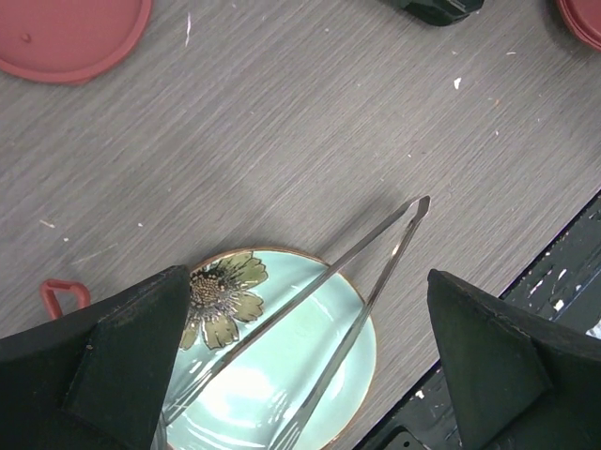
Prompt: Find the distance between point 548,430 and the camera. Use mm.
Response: 72 mm.

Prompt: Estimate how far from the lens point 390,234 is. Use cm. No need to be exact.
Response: 37 cm.

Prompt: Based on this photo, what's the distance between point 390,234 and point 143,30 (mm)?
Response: 262 mm.

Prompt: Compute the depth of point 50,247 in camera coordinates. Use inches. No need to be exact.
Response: 13 in.

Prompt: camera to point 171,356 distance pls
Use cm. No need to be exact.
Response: 13 cm.

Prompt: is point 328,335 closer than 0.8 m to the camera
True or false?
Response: True.

